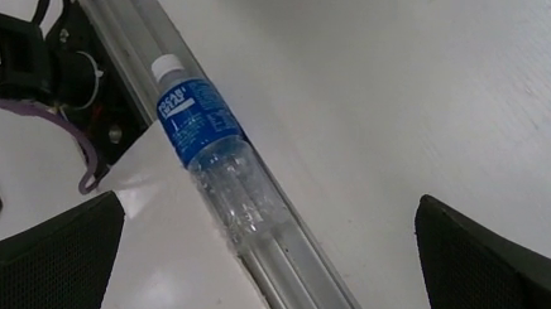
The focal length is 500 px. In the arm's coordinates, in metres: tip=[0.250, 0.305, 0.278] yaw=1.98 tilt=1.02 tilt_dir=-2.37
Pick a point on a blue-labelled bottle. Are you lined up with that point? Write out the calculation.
Blue-labelled bottle: at (205, 134)
Going straight down, the gripper lands at: (453, 181)
Error right in the image ≈ -0.209 m
Error up in the image ≈ 0.039 m
Image right, in the arm's axes = (cos(yaw), sin(yaw)) = (cos(1.98), sin(1.98)) = (-0.398, 0.917)
Image up, in the arm's axes = (-sin(yaw), cos(yaw)) = (-0.917, -0.398)
Move = error right × image right + error up × image up = -0.209 × (-0.398, 0.917) + 0.039 × (-0.917, -0.398) = (0.047, -0.207) m
Goal = tip + move = (0.250, 0.305) + (0.047, -0.207) = (0.297, 0.098) m
Distance to move = √(0.047² + (-0.207)²) = 0.212 m
Lined up (within 0.02 m)? 0.212 ≥ 0.02, so no
